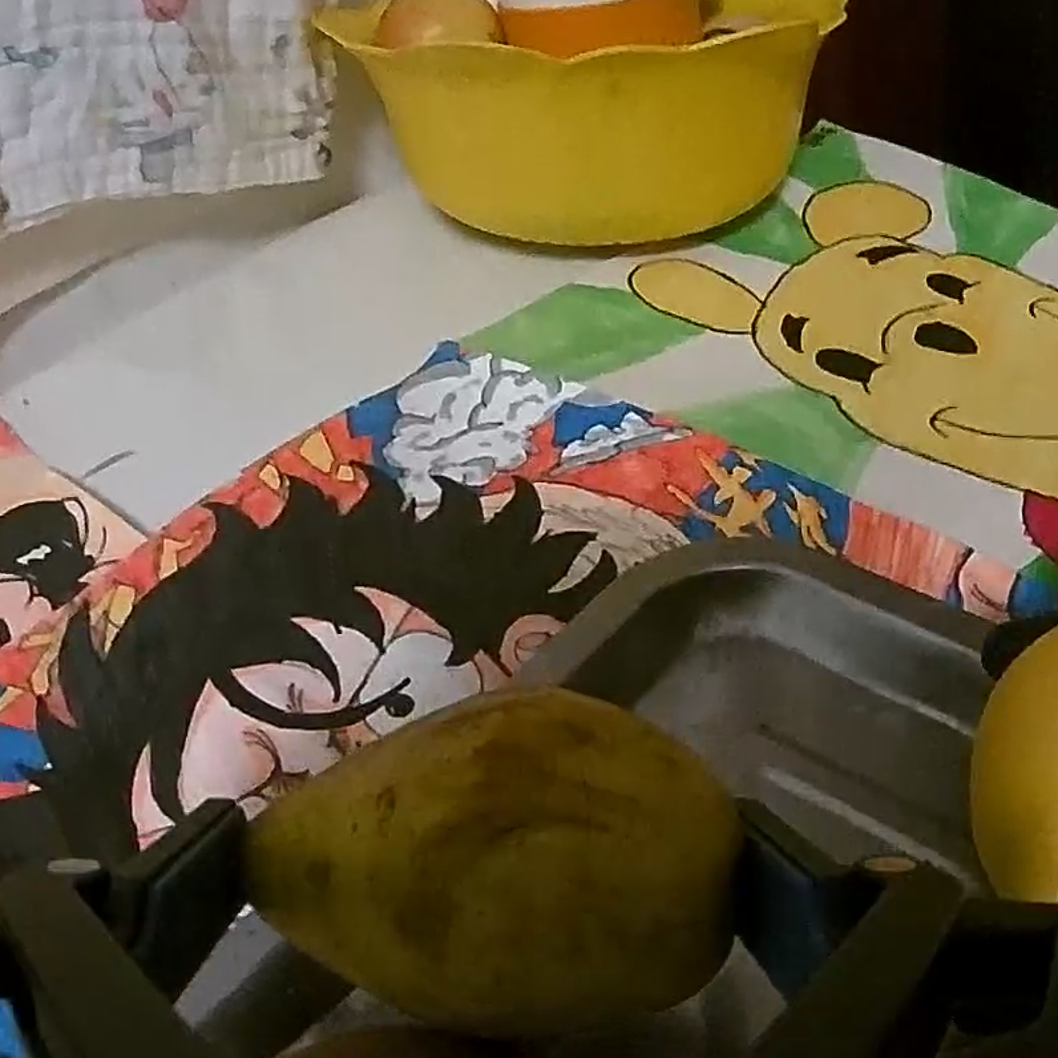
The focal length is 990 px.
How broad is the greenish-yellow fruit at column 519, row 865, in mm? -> 48 millimetres
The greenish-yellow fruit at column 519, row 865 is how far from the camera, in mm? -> 119 millimetres
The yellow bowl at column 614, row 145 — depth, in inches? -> 12.8 inches
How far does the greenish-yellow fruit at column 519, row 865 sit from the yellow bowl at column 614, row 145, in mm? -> 284 millimetres
